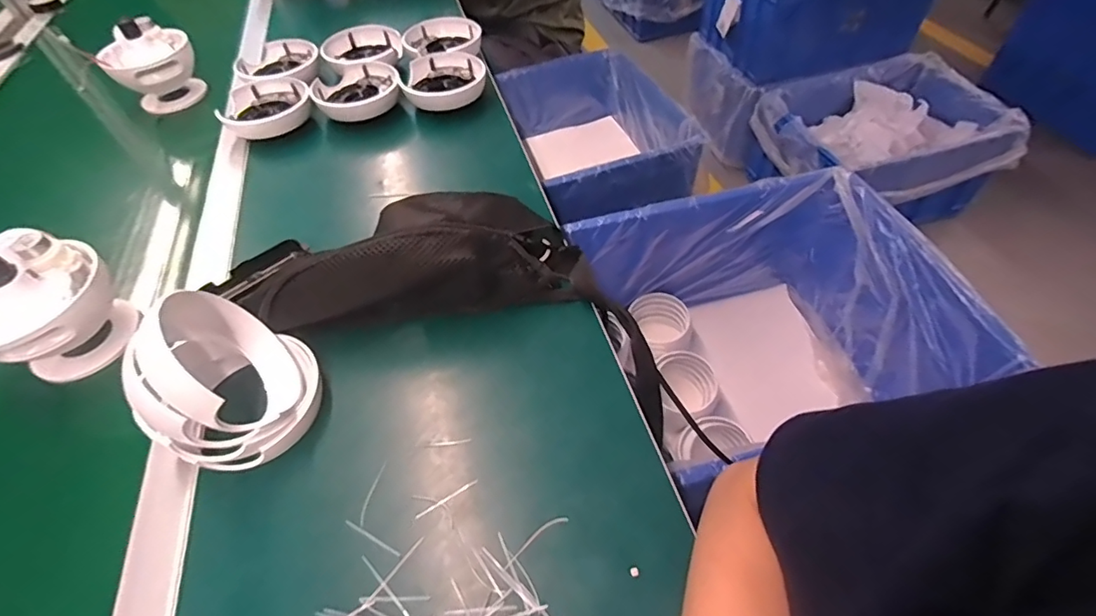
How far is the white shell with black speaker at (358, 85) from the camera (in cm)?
70.5
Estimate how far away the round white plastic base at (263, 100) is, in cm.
70.0
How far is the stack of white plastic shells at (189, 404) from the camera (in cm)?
38.5
